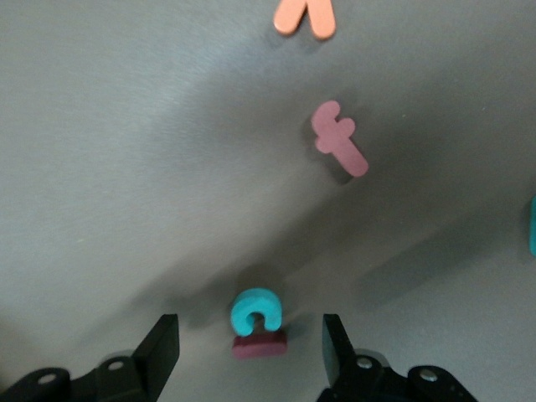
<question>Let me know the depth of the dark red bar. Answer in metres. A rough figure will do.</question>
<answer>0.16m</answer>
<question>Whats the length of the dark red bar
Answer in metres. A rough figure will do.</question>
<answer>0.03m</answer>
<question>What's the grasp width for the dark red bar? Answer in metres. A rough figure will do.</question>
<answer>0.01m</answer>
